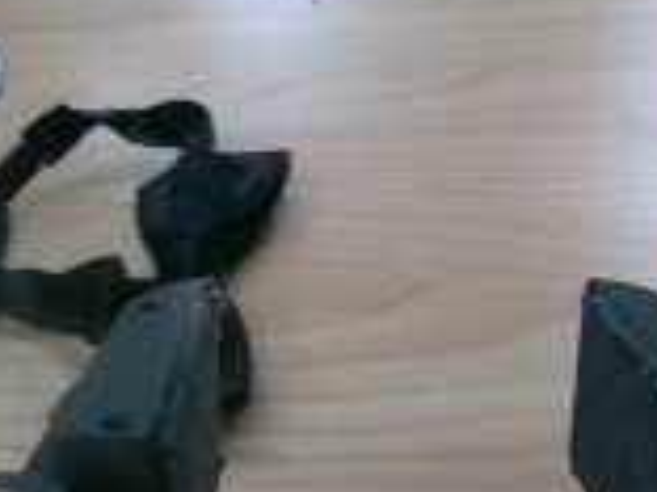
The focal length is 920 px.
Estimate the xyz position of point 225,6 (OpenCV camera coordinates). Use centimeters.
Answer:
(-4.1, -9.6, 37.5)

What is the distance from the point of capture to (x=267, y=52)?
33.4cm

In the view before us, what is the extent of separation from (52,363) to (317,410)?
2.79 inches

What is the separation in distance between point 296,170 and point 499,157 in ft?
0.192

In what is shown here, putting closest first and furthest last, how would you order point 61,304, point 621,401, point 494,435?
1. point 621,401
2. point 494,435
3. point 61,304

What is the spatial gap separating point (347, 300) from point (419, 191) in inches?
1.79

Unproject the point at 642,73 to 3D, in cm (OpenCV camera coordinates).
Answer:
(9.4, -5.1, 27.8)

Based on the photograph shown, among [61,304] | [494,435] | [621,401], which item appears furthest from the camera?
[61,304]

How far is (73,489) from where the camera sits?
0.073 m

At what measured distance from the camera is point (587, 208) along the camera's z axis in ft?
0.765

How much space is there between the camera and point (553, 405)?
18.5 cm

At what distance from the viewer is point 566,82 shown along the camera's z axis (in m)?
0.281

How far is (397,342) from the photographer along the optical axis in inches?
8.18

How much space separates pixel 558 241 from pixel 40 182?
164 millimetres

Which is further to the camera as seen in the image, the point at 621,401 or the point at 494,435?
the point at 494,435

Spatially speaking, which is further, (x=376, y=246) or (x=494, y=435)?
(x=376, y=246)

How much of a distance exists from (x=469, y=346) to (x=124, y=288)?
0.263 ft

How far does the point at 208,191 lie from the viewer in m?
0.238

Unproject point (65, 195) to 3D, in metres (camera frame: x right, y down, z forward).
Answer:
(-0.081, -0.015, 0.283)

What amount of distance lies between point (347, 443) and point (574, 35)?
6.95 inches

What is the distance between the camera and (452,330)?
0.208 metres

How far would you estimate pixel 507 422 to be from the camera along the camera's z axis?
18.4 cm
